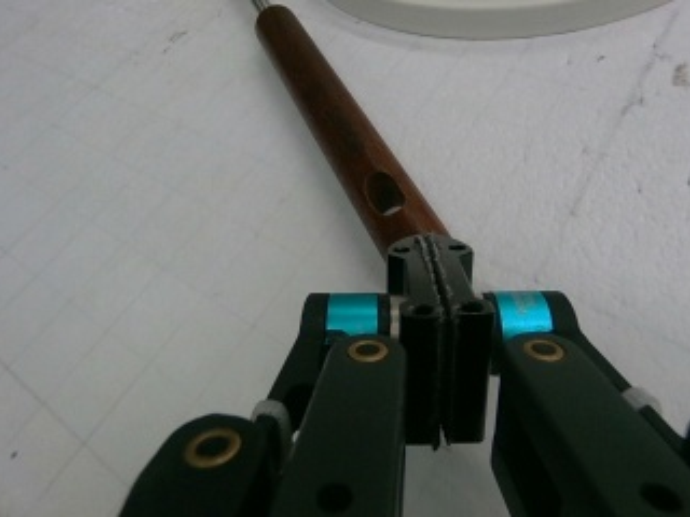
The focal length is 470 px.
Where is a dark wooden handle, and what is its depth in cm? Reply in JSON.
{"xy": [397, 216], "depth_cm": 10.8}
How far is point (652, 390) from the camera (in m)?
0.103
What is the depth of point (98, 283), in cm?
14.6
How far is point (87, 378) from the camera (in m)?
0.129
